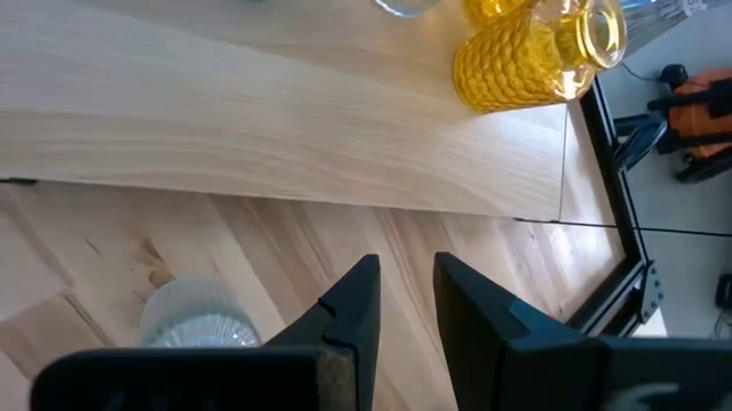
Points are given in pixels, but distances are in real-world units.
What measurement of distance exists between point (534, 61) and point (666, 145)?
245.9cm

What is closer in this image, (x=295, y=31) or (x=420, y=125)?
(x=295, y=31)

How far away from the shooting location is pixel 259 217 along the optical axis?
26.6 centimetres

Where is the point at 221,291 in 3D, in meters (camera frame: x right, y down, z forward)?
(-0.104, 0.058, 0.253)

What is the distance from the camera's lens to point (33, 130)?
17.1cm

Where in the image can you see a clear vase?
(196, 320)

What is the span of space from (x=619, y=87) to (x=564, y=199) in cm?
196.5

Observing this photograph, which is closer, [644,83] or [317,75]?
[317,75]

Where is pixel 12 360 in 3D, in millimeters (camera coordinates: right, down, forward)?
(-198, 84, 203)

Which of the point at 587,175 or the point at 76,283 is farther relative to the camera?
the point at 587,175

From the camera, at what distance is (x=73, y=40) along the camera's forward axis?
177 millimetres

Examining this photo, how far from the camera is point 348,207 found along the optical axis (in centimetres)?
30.0

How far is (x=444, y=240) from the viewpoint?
0.35 metres

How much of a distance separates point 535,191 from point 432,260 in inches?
4.44

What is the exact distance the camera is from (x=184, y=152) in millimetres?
201

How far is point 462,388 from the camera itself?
0.269ft

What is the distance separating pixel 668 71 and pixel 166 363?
2.80 metres

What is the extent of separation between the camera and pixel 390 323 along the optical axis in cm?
32.1
